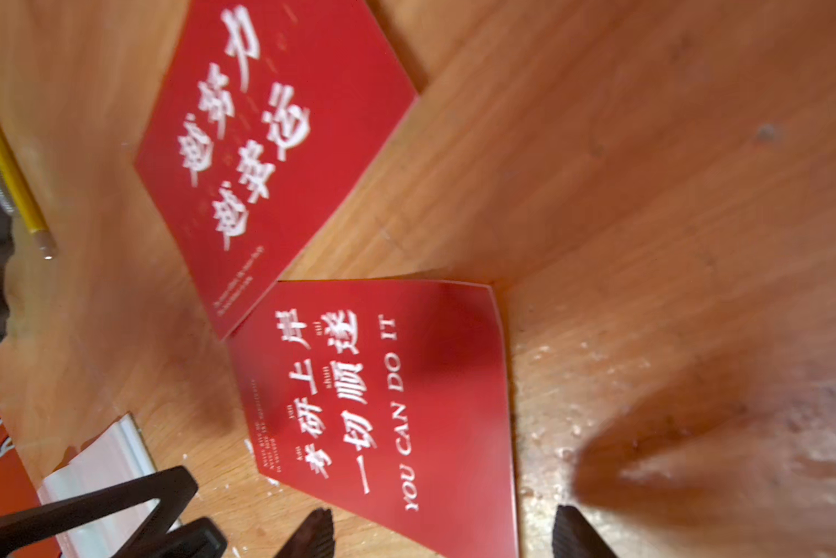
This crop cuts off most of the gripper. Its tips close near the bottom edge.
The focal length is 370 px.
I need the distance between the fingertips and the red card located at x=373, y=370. Roughly 2.1in.
